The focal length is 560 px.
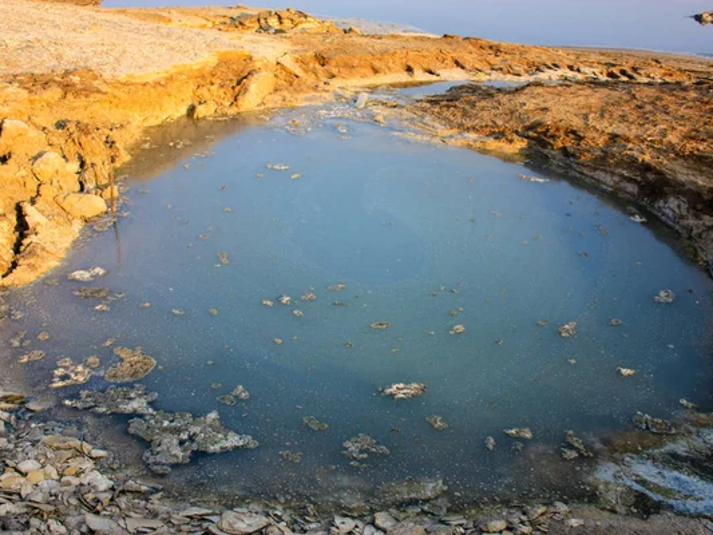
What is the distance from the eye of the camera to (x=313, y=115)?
12799 millimetres

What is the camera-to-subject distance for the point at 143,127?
11.2 metres

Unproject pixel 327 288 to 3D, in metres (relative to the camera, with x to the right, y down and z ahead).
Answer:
(-0.35, 0.25, 6.66)

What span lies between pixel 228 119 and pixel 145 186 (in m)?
3.83

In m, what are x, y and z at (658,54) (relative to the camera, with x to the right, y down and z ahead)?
(11.75, -8.30, 21.95)

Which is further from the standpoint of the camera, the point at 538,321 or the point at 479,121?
the point at 479,121

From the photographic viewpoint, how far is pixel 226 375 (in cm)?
541

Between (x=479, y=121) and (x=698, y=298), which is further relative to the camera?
(x=479, y=121)

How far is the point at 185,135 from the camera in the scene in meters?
11.2

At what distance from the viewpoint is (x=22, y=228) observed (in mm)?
7306

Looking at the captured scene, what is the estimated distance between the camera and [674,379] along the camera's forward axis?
5.71 metres

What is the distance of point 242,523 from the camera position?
380 cm

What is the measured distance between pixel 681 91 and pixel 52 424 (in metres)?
14.6

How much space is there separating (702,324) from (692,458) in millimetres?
2306

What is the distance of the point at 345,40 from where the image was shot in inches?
689

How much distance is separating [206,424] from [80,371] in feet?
4.81

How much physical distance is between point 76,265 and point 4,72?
5074mm

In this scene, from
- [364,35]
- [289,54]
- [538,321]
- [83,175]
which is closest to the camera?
[538,321]

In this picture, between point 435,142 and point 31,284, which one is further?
point 435,142

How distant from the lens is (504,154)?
11338 millimetres

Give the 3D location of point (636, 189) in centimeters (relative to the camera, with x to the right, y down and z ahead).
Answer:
(475, -133, 959)

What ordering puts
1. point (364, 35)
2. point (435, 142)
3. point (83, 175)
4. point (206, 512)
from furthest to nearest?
point (364, 35) > point (435, 142) > point (83, 175) > point (206, 512)

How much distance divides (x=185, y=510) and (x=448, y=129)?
10249 mm
